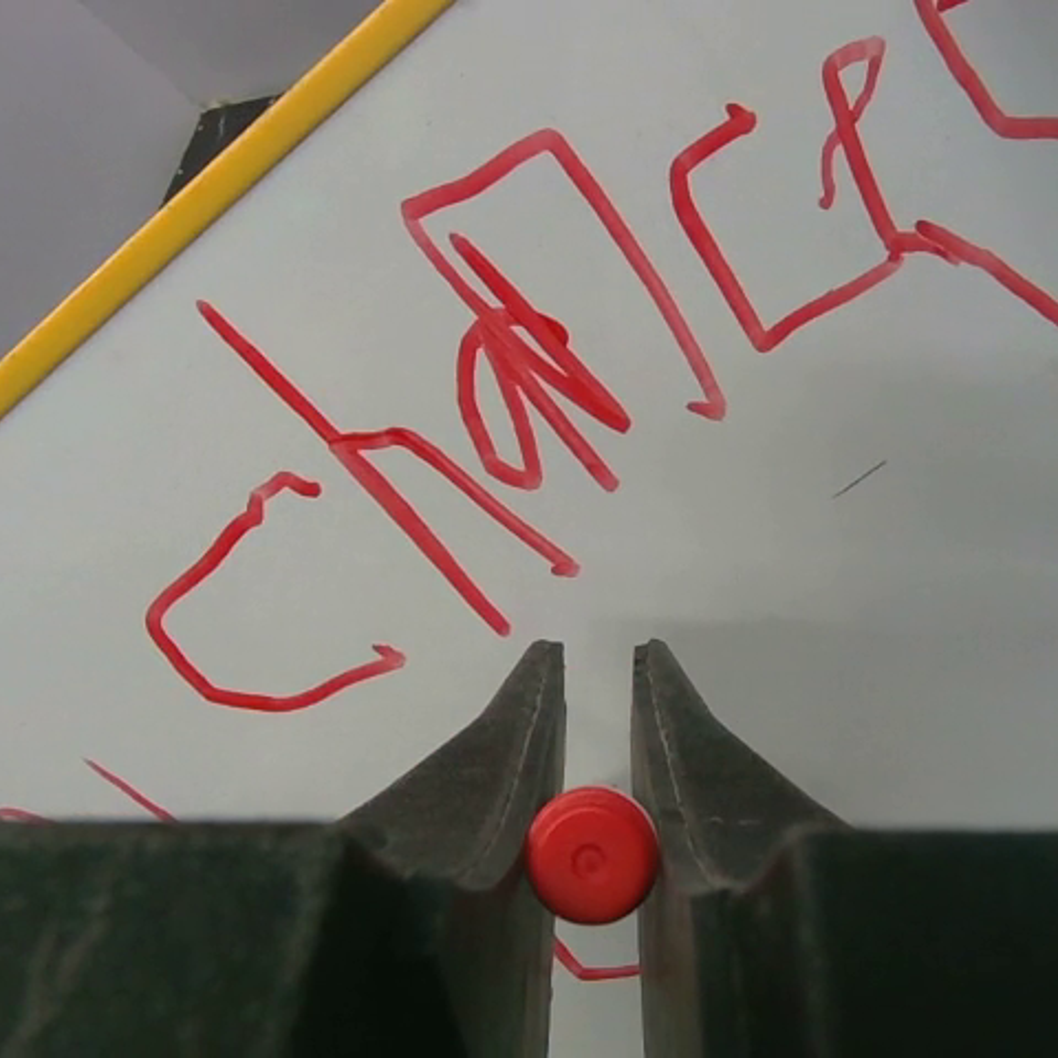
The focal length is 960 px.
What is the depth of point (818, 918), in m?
0.037
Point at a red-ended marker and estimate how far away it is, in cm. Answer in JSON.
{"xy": [591, 847], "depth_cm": 8.9}
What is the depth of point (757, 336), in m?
0.162
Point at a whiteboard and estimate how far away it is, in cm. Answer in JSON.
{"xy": [898, 463], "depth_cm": 17.5}
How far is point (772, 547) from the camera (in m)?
0.180
